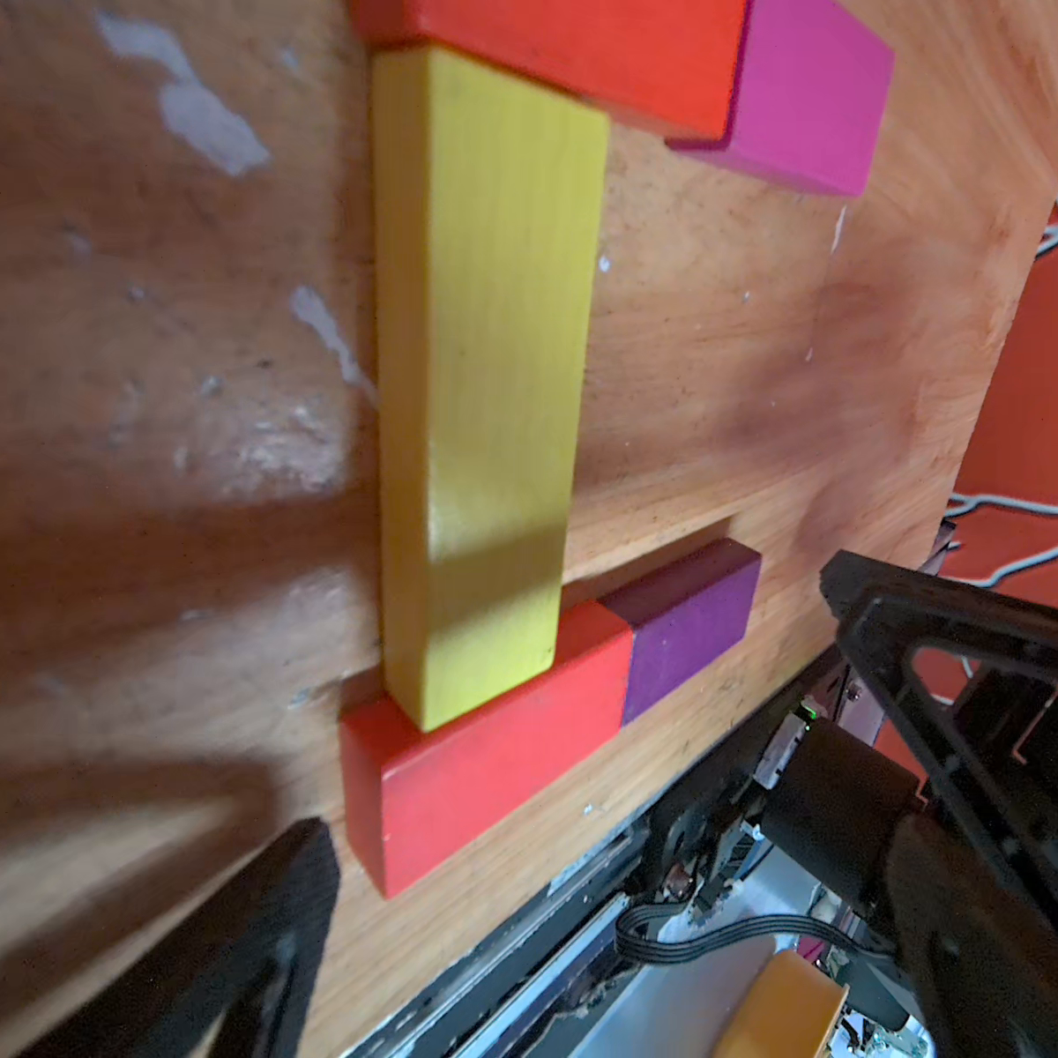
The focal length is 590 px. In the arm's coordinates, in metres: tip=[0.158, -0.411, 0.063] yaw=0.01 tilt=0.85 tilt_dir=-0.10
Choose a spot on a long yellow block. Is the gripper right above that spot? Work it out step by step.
Long yellow block: pixel (490, 152)
Going straight down, the gripper lands at: (498, 746)
Gap right in the image ≈ 0.012 m
Gap up in the image ≈ 0.090 m
Image right, in the arm's axes = (cos(yaw), sin(yaw)) = (cos(0.01), sin(0.01)) = (1.000, 0.010)
Image up, in the arm's axes = (-sin(yaw), cos(yaw)) = (-0.010, 1.000)
Move = gap right · image right + gap up · image up = 0.012 · (1.000, 0.010) + 0.090 · (-0.010, 1.000) = (0.011, 0.090) m
Goal = tip + move = (0.158, -0.411) + (0.011, 0.090) = (0.169, -0.321) m
Length of the move = √(0.011² + 0.090²) = 0.091 m
Lined up (within 0.02 m)? 0.091 ≥ 0.02, so no
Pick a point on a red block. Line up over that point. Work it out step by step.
Red block: pixel (432, 787)
Going straight down, the gripper lands at: (498, 746)
Gap right in the image ≈ -0.013 m
Gap up in the image ≈ 0.001 m
Image right, in the arm's axes = (cos(yaw), sin(yaw)) = (cos(0.01), sin(0.01)) = (1.000, 0.010)
Image up, in the arm's axes = (-sin(yaw), cos(yaw)) = (-0.010, 1.000)
Move = gap right · image right + gap up · image up = -0.013 · (1.000, 0.010) + 0.001 · (-0.010, 1.000) = (-0.013, 0.001) m
Goal = tip + move = (0.158, -0.411) + (-0.013, 0.001) = (0.145, -0.410) m
Length of the move = √((-0.013)² + 0.001²) = 0.013 m
Lined up already (within 0.02 m)? 0.013 < 0.02, so yes
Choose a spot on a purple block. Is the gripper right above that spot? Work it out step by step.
Purple block: pixel (684, 607)
Going straight down, the gripper lands at: (498, 746)
Gap right in the image ≈ 0.058 m
Gap up in the image ≈ -0.005 m, after correcting for the viewing angle (in raw pixels, the point is above the landing spot)
Image right, in the arm's axes = (cos(yaw), sin(yaw)) = (cos(0.01), sin(0.01)) = (1.000, 0.010)
Image up, in the arm's axes = (-sin(yaw), cos(yaw)) = (-0.010, 1.000)
Move = gap right · image right + gap up · image up = 0.058 · (1.000, 0.010) + (-0.005) · (-0.010, 1.000) = (0.058, -0.004) m
Goal = tip + move = (0.158, -0.411) + (0.058, -0.004) = (0.216, -0.415) m
Length of the move = √(0.058² + (-0.004)²) = 0.058 m
Lined up (within 0.02 m)? 0.058 ≥ 0.02, so no
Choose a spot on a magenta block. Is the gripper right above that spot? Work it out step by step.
Magenta block: pixel (814, 71)
Going straight down, the gripper lands at: (498, 746)
Gap right in the image ≈ 0.086 m
Gap up in the image ≈ 0.099 m
Image right, in the arm's axes = (cos(yaw), sin(yaw)) = (cos(0.01), sin(0.01)) = (1.000, 0.010)
Image up, in the arm's axes = (-sin(yaw), cos(yaw)) = (-0.010, 1.000)
Move = gap right · image right + gap up · image up = 0.086 · (1.000, 0.010) + 0.099 · (-0.010, 1.000) = (0.085, 0.100) m
Goal = tip + move = (0.158, -0.411) + (0.085, 0.100) = (0.243, -0.311) m
Length of the move = √(0.085² + 0.100²) = 0.131 m
Lined up (within 0.02 m)? 0.131 ≥ 0.02, so no
